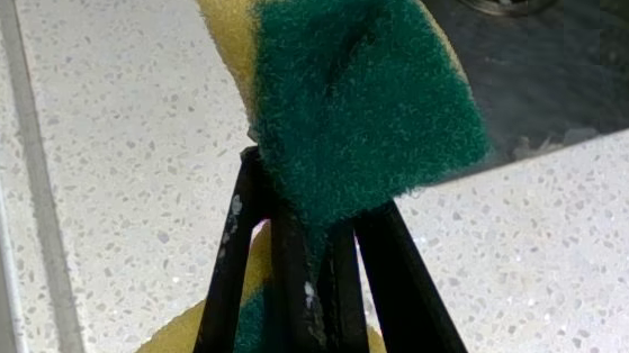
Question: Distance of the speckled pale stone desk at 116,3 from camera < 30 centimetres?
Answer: No

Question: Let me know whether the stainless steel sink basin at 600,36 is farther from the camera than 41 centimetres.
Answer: Yes

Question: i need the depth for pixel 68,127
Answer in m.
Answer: 0.347 metres

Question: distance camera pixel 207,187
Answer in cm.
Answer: 33.6 centimetres

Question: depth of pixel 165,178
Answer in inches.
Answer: 13.3 inches

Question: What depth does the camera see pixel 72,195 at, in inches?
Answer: 13.0 inches

